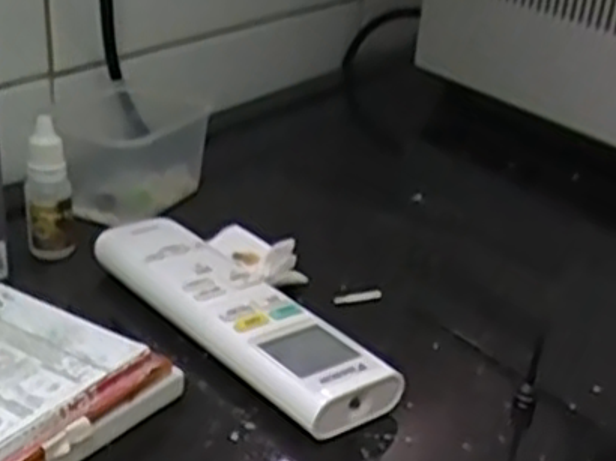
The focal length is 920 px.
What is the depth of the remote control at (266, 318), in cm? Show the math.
Opposite edges: (109, 228), (374, 419)
Physical span across the line of sight ≈ 14.7 cm
Span in pixels = √((374 - 109)² + (419 - 228)²) = 327 px
Depth = focal length × physical span / span in pixels = 920 × 14.7 / 327 = 41.4 cm
